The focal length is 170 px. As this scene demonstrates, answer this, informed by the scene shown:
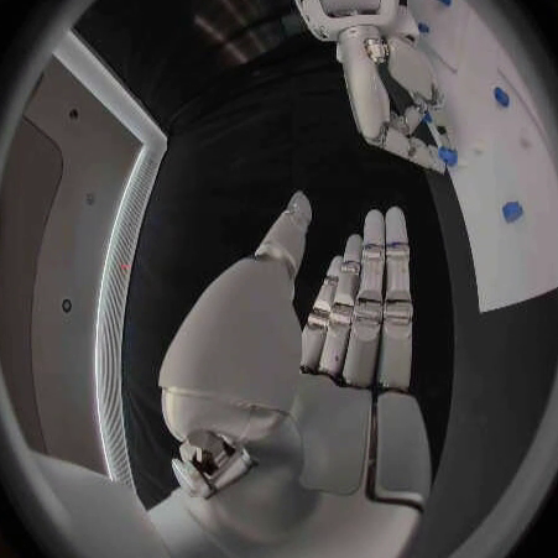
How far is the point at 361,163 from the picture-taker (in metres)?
0.613

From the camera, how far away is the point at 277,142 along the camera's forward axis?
2.526 feet

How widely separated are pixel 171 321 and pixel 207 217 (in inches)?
18.06

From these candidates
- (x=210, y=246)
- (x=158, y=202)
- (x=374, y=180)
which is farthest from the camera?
(x=158, y=202)

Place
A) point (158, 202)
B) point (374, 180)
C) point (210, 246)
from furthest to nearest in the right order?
point (158, 202) → point (210, 246) → point (374, 180)

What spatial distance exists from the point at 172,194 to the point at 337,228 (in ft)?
3.398

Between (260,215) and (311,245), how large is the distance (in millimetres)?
251

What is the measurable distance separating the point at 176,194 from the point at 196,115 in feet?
2.157

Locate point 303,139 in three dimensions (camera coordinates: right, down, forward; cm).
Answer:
(12.2, -56.2, 72.9)

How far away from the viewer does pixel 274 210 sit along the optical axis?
691 millimetres

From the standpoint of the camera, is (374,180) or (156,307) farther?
(156,307)

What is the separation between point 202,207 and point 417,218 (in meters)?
1.003

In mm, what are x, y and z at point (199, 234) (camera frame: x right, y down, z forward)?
(-400, -179, 787)

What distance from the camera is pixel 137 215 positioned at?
37.93 inches

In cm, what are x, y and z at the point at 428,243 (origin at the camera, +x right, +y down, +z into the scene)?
(54.1, -10.3, 45.8)

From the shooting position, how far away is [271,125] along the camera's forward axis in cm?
81.3

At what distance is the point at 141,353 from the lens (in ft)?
2.458

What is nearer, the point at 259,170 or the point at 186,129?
the point at 259,170

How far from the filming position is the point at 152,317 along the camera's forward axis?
77.4 cm

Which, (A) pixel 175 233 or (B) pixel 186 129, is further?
(B) pixel 186 129

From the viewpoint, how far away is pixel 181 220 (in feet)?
2.803

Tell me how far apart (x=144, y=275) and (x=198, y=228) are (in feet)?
1.578

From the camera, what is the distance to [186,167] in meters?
0.966
